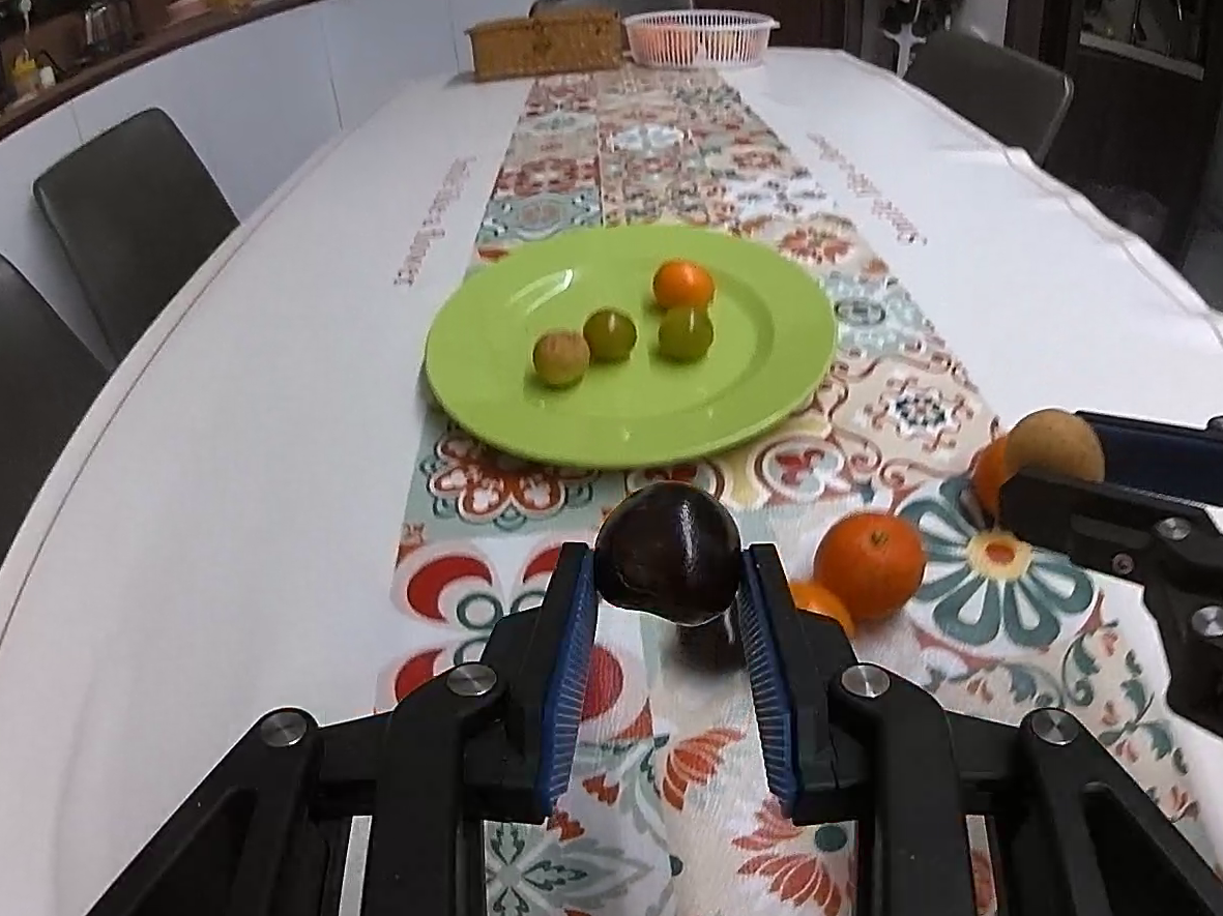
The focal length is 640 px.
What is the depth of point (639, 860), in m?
0.15
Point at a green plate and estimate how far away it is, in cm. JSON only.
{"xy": [648, 409], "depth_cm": 30.3}
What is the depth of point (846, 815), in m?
0.06
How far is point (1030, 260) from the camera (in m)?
0.43
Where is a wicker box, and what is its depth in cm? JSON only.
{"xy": [573, 39], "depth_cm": 91.9}
